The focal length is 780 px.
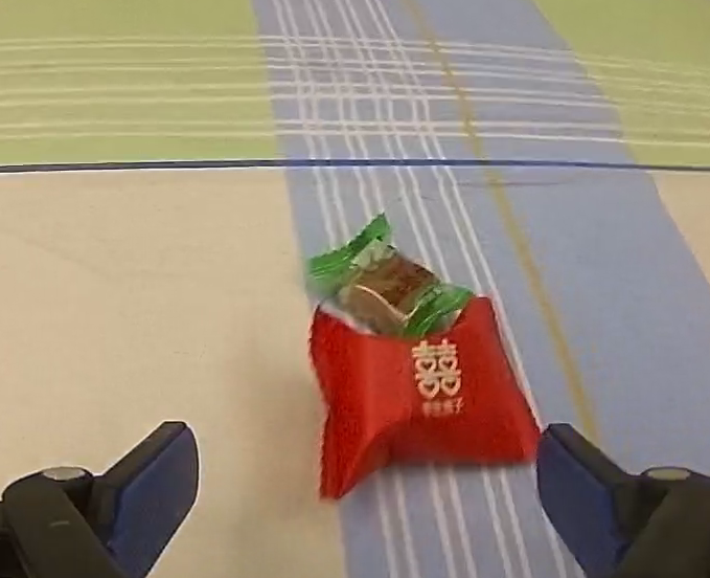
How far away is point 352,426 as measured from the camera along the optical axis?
182 millimetres

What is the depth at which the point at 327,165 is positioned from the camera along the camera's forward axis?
27.4cm

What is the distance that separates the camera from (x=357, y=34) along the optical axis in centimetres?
33.2

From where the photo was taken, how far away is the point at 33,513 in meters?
0.087

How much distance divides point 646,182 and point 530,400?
0.413 feet

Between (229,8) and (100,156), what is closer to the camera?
(100,156)

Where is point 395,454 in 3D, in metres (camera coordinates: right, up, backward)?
(0.010, -0.042, -0.196)

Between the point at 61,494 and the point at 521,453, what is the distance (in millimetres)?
139

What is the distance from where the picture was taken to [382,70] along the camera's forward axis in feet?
1.037

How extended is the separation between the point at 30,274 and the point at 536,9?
0.282 metres

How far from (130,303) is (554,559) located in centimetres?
13.9

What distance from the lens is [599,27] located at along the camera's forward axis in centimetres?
37.6

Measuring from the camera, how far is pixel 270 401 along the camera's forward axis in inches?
8.28

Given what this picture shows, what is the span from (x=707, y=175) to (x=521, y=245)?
11.0 cm

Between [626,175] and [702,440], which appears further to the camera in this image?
[626,175]

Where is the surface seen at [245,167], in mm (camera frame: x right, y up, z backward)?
(-38, 42, -267)

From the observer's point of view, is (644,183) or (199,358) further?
(644,183)

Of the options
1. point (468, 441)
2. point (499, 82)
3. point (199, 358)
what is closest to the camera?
point (468, 441)

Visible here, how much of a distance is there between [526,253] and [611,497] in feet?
0.546

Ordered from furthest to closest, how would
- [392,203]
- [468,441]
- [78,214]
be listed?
[392,203], [78,214], [468,441]

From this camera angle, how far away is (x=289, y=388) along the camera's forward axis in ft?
0.702

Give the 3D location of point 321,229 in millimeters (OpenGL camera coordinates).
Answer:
(-11, 19, -254)

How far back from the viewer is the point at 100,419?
19.8 centimetres
